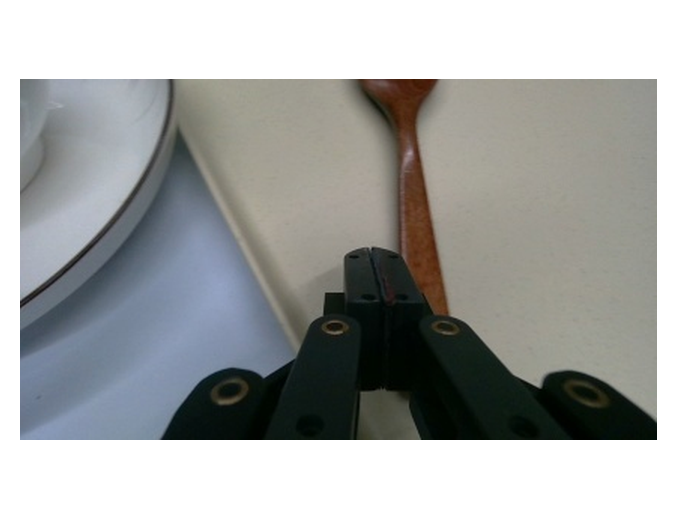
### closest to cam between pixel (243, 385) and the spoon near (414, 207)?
Pixel (243, 385)

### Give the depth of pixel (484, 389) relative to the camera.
56mm

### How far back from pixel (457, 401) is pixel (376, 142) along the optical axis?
154mm

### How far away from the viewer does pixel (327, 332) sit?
71mm

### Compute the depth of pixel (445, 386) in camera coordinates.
60mm

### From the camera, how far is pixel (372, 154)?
205mm

